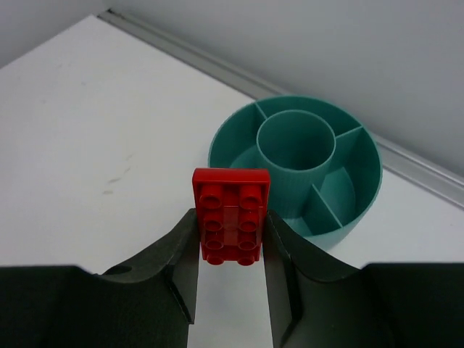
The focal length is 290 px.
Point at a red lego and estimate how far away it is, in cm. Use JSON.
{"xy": [230, 196], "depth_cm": 12.7}
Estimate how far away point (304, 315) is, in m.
0.07
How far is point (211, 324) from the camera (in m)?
0.27
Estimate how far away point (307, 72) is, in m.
0.41
